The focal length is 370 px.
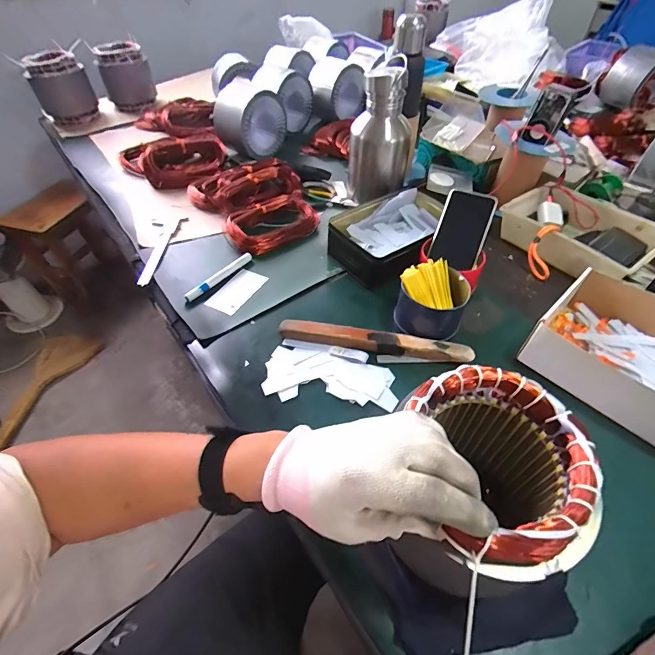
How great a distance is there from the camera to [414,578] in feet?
1.070

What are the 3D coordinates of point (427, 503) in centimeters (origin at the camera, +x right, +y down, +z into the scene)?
(5.8, 10.2, 21.1)

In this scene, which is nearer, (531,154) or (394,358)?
(394,358)

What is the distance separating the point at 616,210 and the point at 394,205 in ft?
1.367

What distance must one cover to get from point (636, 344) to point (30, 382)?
1.869 meters

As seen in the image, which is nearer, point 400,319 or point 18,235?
point 400,319

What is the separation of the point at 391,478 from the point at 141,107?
1401mm

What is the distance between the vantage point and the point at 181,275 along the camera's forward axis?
653mm

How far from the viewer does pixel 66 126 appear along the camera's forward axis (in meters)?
1.165

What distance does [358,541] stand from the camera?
0.808 feet

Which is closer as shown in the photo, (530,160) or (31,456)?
(31,456)

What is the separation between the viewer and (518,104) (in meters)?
0.882

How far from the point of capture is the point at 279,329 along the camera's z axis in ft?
1.835

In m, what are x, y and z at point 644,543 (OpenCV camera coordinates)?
(0.330, 0.225, 0.380)

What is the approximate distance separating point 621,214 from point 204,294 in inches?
30.67

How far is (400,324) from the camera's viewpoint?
56.7 cm

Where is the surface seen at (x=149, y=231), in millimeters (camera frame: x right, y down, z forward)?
(-368, -199, 754)

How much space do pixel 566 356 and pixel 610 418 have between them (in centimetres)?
9.1

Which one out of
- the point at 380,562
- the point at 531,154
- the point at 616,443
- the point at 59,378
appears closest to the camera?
the point at 380,562

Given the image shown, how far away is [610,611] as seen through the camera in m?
0.340

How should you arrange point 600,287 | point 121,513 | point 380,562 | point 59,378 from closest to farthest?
point 121,513, point 380,562, point 600,287, point 59,378

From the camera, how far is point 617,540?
0.382m

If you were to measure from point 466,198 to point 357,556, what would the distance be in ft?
1.809
